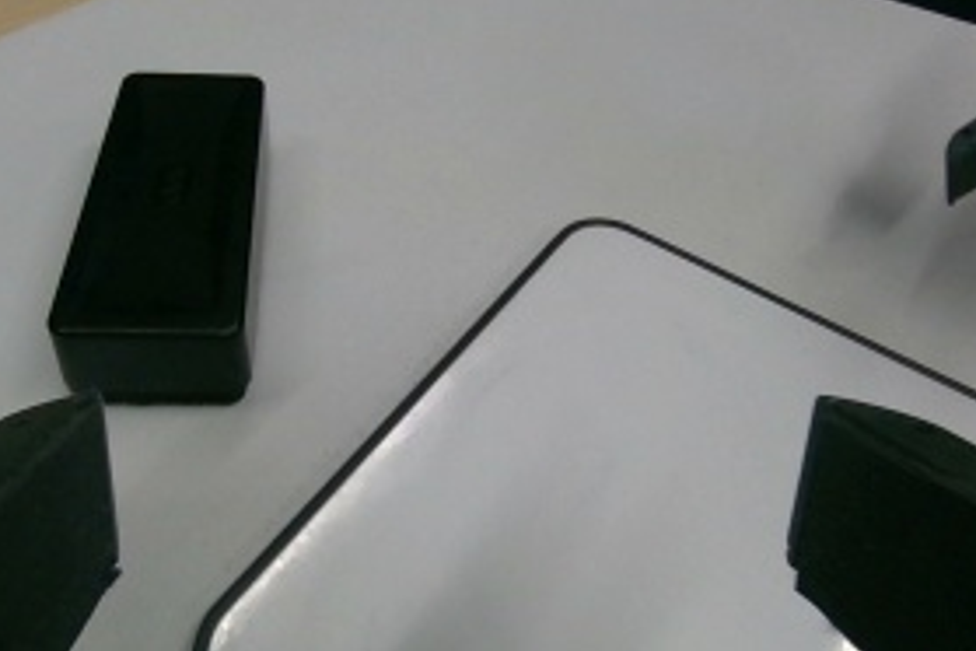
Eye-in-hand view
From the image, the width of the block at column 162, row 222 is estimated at 4.8 cm.
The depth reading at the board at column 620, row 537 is 19.0 cm.
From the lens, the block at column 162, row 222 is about 21.4 cm away.
